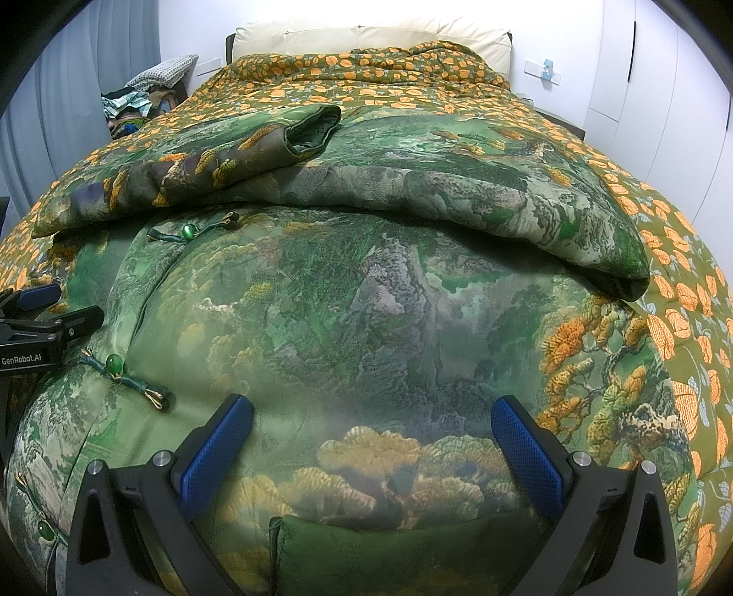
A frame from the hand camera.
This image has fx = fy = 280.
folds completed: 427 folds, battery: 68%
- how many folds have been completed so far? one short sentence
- 427 folds have been completed.
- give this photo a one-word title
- folding
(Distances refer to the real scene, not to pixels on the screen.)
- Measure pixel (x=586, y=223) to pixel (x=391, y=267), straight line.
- Roughly 9.7 cm
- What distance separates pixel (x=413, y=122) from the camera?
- Roughly 20.1 cm
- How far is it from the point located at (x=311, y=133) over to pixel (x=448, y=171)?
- Roughly 10.9 cm
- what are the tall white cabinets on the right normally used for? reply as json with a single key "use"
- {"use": "storing things like clothes"}
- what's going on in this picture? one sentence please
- a green patterned garment with its sleeves folded over is lying on a bed, with black and blue gripper fingers reaching in from the bottom and left edges.
